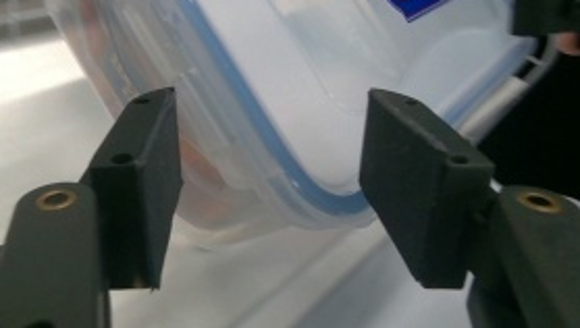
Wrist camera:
**In this picture, how far from the camera is the surface at [154, 324]? [centimetres]**
31.3 cm.

**In this picture, how far from the camera is the surface at [121, 260]? [centimetres]**
7.9 cm.

**In this picture, how far from the camera is the surface at [55, 192]? [centimetres]**
6.9 cm.

**In this picture, how far from the camera is the surface at [5, 293]? [centimetres]**
5.1 cm.

